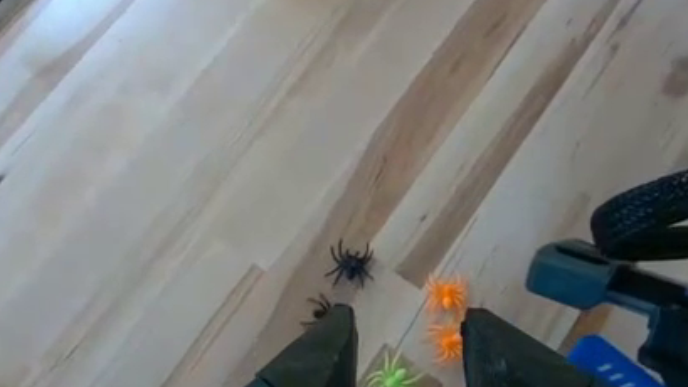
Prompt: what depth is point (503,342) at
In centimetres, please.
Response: Roughly 8.5 centimetres.

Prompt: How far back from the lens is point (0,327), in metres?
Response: Roughly 0.363 metres.

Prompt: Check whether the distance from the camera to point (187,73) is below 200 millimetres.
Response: No.

